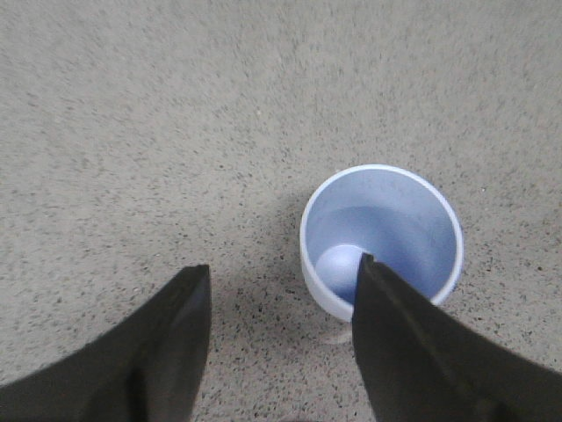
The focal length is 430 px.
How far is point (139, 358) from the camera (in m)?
0.072
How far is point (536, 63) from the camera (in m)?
0.384
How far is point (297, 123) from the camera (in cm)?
35.8
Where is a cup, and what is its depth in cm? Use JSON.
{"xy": [378, 210], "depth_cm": 26.4}
